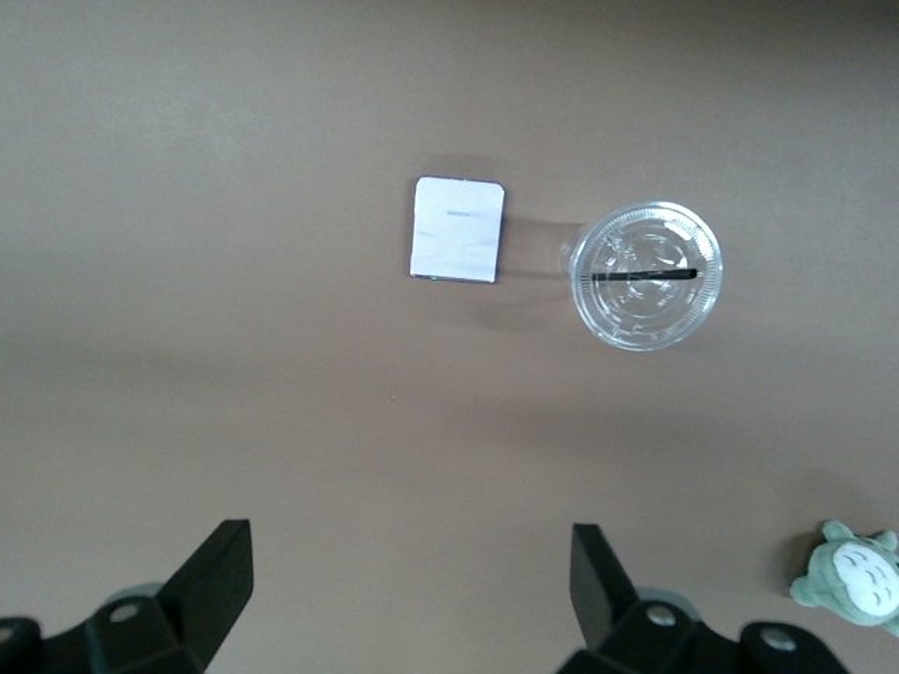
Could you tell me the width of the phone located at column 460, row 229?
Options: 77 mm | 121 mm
77 mm
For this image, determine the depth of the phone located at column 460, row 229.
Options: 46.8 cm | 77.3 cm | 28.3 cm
46.8 cm
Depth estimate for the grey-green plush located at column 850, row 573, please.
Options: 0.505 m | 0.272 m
0.505 m
